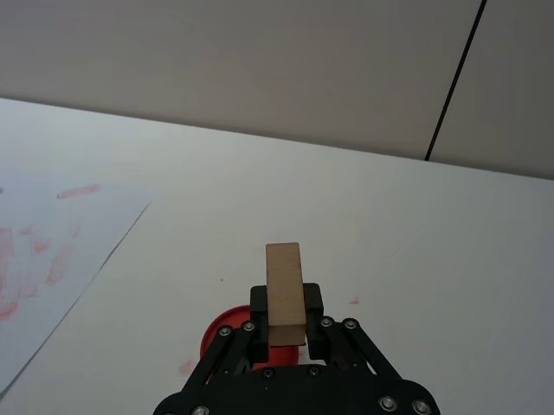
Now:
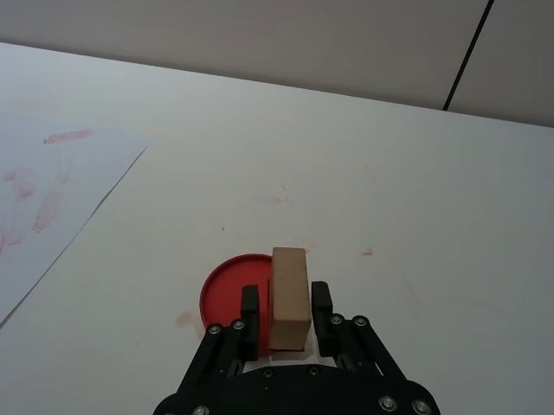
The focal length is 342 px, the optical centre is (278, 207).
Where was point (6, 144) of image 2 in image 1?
[23, 200]
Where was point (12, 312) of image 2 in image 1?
[26, 364]
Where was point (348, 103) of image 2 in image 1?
[337, 155]
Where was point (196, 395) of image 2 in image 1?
on the gripper
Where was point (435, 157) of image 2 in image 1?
[418, 207]
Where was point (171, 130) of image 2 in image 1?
[174, 185]
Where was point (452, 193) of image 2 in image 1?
[433, 242]
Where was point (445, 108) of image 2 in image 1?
[427, 158]
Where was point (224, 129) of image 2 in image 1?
[223, 182]
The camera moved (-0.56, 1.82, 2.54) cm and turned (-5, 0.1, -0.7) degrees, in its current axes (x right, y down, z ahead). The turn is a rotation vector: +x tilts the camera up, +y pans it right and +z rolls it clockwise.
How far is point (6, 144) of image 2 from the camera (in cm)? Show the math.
In image 1: (23, 200)
Lens distortion: small
Corrected for the turn = (23, 200) rotated by (5, -0.1, 0.7) degrees = (21, 167)
Shift in y = 167 - 144 = 23 px
Pixels from centre = 167 - 207 = -40 px
Depth = (focal length * move down - pixels from centre * move ahead) / shift = (342 * 1.82 - (-40) * 2.54) / 23 = (622.44 - (-101.6)) / 23 = 724.04 / 23 = 31.5 cm
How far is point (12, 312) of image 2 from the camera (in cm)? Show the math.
In image 1: (26, 364)
Lens distortion: small
Corrected for the turn = (26, 364) rotated by (5, -0.1, 0.7) degrees = (32, 326)
Shift in x = 32 - 12 = 20 px
Pixels from centre = 32 - 278 = -246 px
Depth = (focal length * move right - pixels from centre * move ahead) / shift = (342 * (-0.56) - (-246) * 2.54) / 20 = (-191.52 - (-624.84)) / 20 = 433.32 / 20 = 21.7 cm
